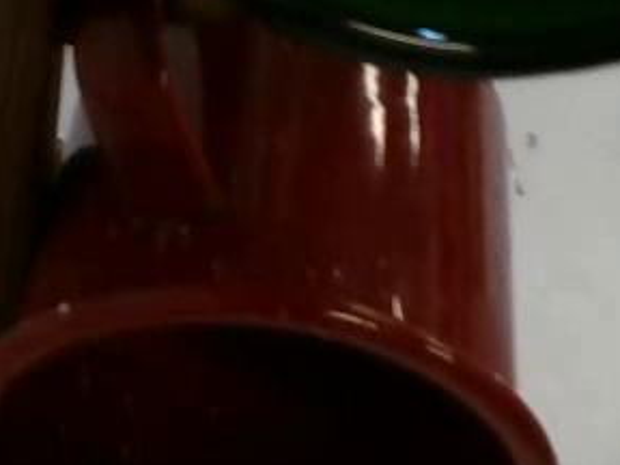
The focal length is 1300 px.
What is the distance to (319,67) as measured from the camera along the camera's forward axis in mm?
224

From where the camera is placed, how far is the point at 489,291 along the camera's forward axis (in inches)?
8.59

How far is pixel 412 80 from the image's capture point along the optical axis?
234 millimetres

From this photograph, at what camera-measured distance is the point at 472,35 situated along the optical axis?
138 millimetres

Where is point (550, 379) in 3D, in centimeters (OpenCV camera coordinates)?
(6.2, 3.9, 35.0)

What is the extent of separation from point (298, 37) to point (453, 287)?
0.261 ft

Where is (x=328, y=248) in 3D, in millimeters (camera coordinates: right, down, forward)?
(3, 2, 198)

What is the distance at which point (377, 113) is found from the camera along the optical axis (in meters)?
0.22

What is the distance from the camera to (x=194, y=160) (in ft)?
0.64

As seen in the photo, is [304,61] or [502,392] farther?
[304,61]

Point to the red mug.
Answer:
(308, 336)

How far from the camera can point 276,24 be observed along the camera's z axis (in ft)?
0.45

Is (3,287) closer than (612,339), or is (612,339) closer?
(3,287)

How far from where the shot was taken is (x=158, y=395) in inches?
10.75

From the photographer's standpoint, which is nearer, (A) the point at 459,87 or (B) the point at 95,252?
(B) the point at 95,252

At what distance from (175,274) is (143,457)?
85 millimetres

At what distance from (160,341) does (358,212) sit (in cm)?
8.8

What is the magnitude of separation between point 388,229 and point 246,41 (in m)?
0.04
